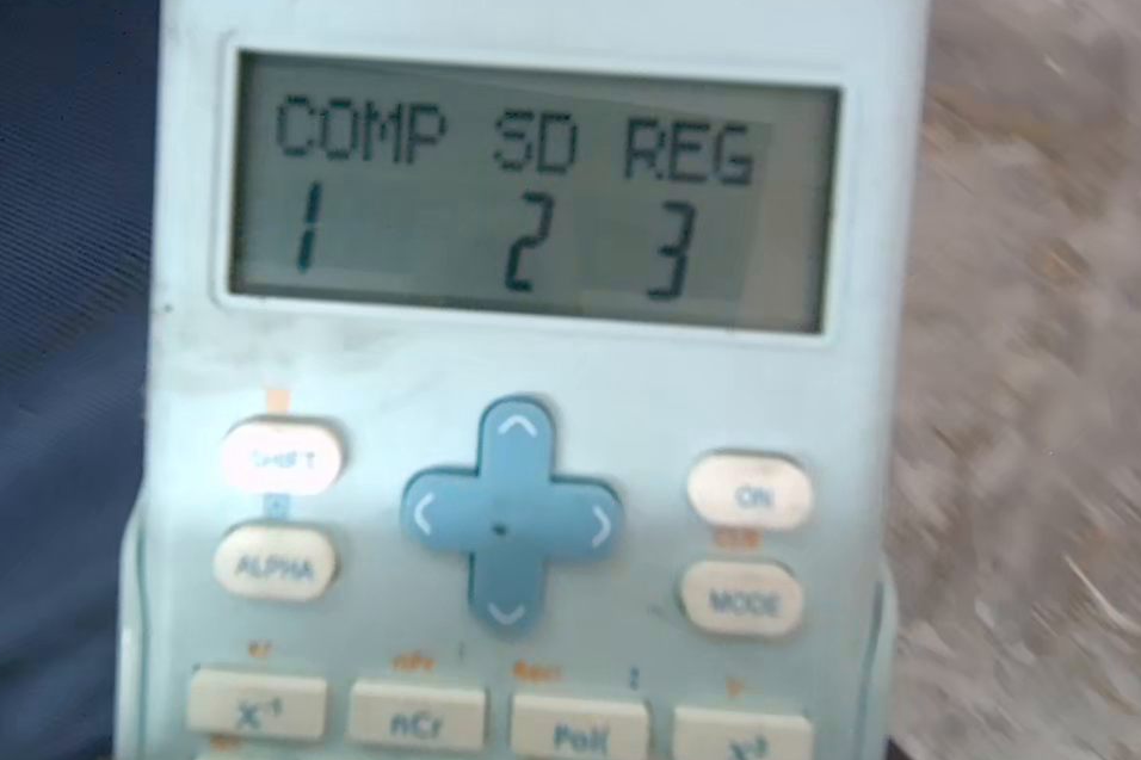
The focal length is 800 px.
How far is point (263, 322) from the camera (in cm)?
7.9
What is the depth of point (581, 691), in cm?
7.9
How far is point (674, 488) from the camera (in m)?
0.08
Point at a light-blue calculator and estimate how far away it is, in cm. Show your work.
Pixel: (531, 369)
Endpoints: (146, 459), (887, 500)
Apparent size = sqrt((887 - 146)^2 + (500 - 459)^2) = 742 px
Real size ≈ 7.4 cm
Depth = focal length * real size / apparent size = 800 * 7.4 / 742 = 8.0 cm
